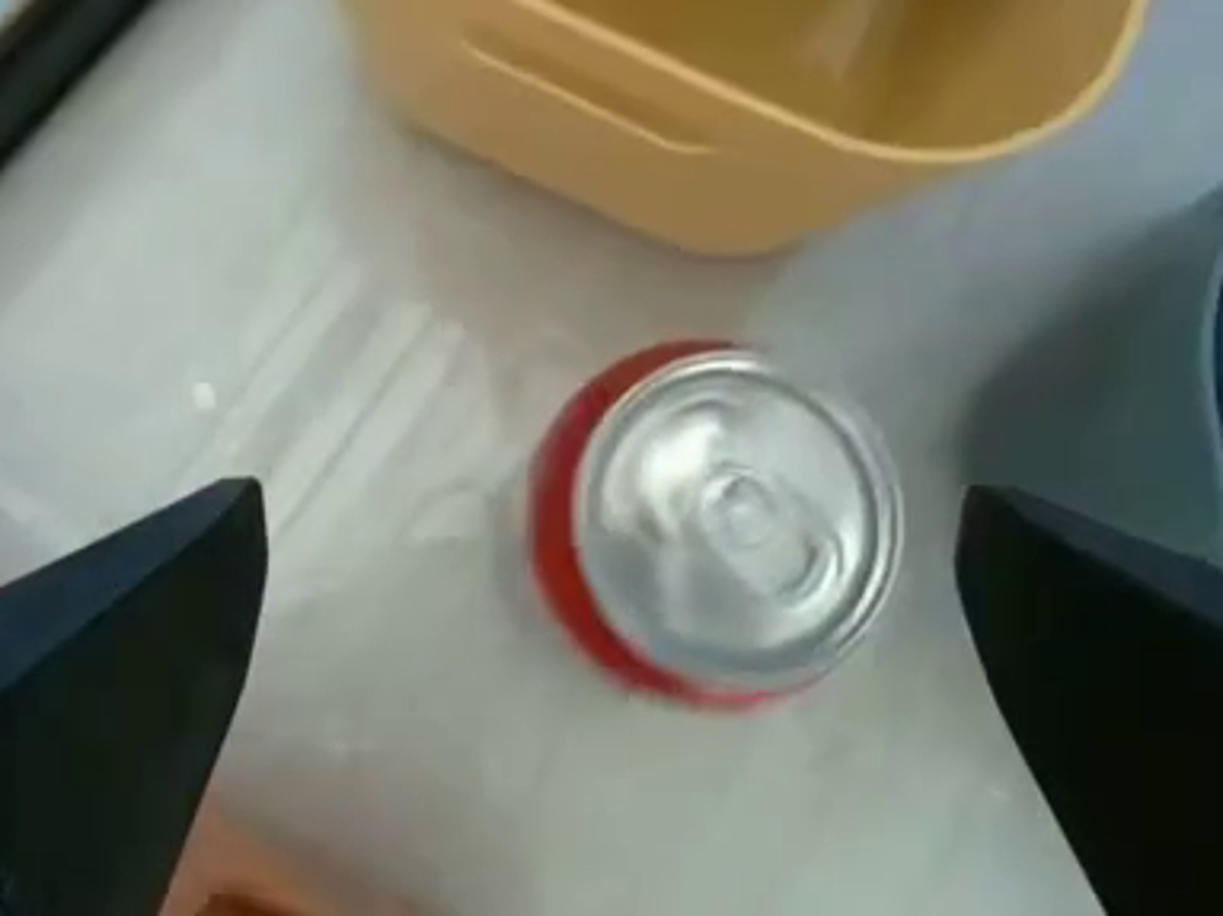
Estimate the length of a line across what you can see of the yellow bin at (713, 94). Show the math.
Actual span ≈ 16.5 cm
Edges: (349, 12), (1138, 12)
Span in pixels = 1138 − 349 = 789 px
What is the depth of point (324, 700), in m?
0.276
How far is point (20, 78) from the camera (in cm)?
29.7
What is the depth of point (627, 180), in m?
0.258
